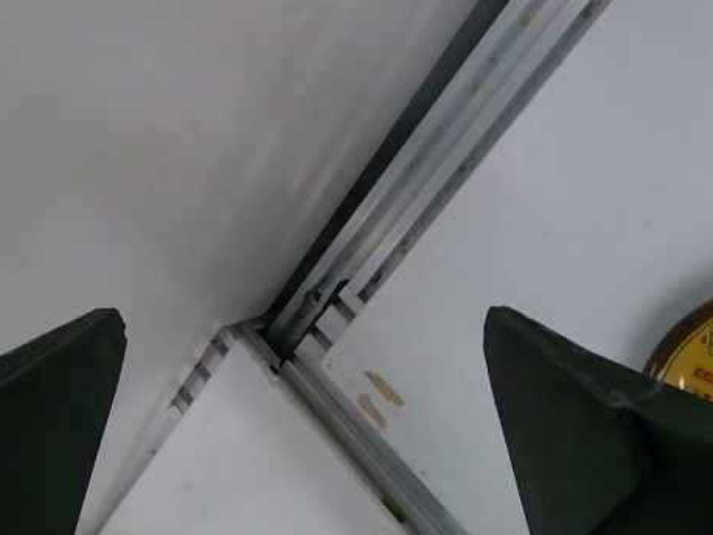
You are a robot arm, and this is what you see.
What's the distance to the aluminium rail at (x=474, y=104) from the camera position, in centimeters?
Along the camera's viewing axis, the aluminium rail at (x=474, y=104) is 37.1 cm out.
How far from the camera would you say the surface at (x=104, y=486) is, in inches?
Looking through the camera, the surface at (x=104, y=486) is about 20.2 in away.
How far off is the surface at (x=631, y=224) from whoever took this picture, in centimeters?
The surface at (x=631, y=224) sits 31.6 cm from the camera.
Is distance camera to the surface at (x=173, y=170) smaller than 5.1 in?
No.
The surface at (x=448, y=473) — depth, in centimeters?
The surface at (x=448, y=473) appears at a camera distance of 37.8 cm.
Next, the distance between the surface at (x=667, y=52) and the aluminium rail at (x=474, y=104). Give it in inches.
A string stretched from the surface at (x=667, y=52) to the aluminium rail at (x=474, y=104) would measure 4.2 in.
